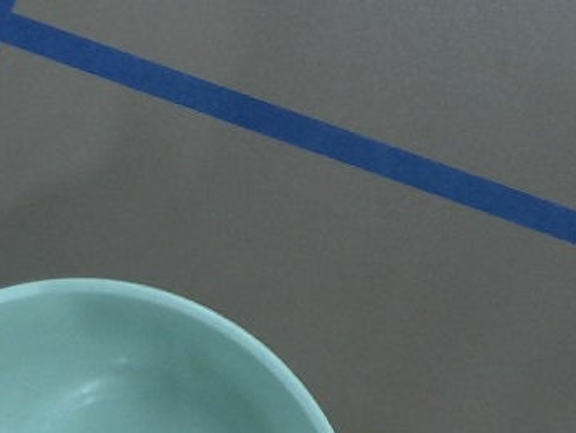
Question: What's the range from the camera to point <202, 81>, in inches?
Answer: around 9.4 in

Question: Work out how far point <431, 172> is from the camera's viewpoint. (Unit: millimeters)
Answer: around 238 mm

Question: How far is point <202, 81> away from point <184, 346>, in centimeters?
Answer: around 8.2 cm

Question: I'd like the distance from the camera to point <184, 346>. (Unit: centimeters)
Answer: around 21.1 cm

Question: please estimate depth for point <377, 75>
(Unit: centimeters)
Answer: around 23.8 cm

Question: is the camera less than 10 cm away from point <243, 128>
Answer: no

